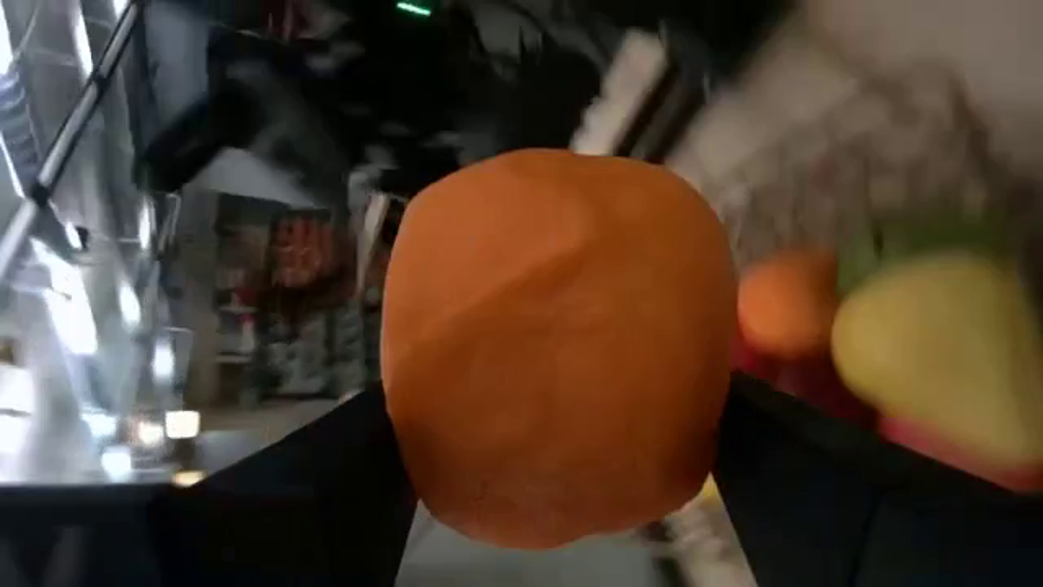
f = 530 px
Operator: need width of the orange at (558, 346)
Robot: 5.4 centimetres
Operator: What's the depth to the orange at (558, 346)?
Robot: 7.8 centimetres
